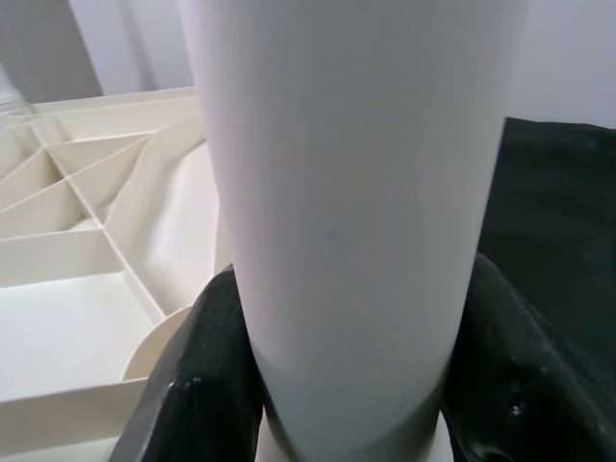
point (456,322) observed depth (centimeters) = 6.0
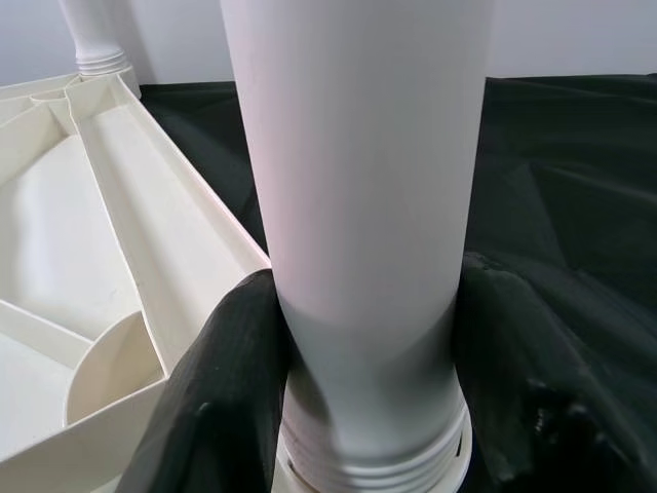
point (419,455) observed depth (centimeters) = 8.2
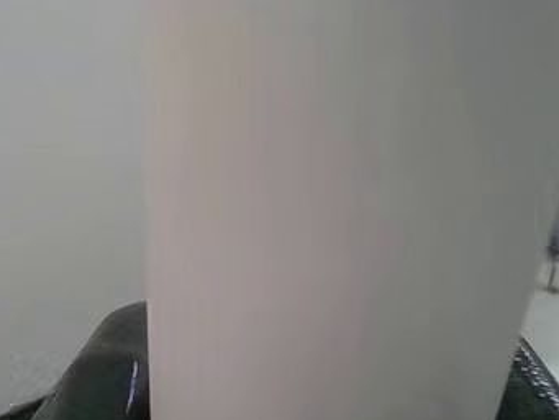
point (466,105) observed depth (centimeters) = 5.4
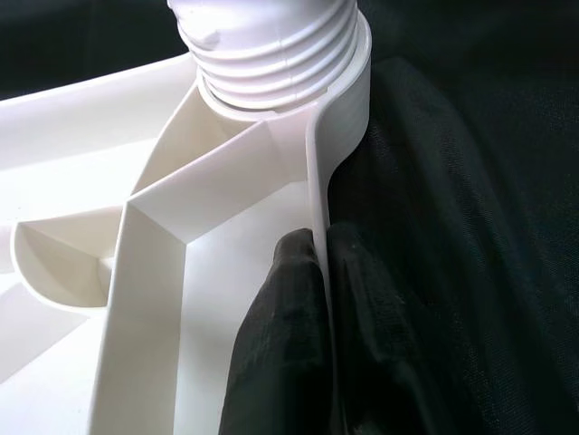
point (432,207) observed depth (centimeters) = 12.0
